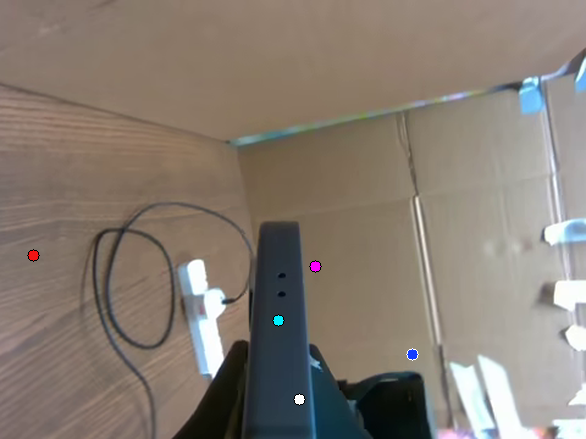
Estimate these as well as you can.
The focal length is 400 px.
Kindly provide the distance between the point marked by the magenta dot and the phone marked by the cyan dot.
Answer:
About 97.5 cm.
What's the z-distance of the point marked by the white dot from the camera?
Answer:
Approximately 6.7 cm.
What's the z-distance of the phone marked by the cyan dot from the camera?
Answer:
Estimated at 8.4 cm.
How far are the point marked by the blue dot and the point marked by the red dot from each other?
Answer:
~88.0 cm
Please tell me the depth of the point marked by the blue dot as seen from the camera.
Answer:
It's 100.8 cm away.
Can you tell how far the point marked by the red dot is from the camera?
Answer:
The depth is 42.5 cm.
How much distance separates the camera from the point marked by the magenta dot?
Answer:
Roughly 105.2 cm.
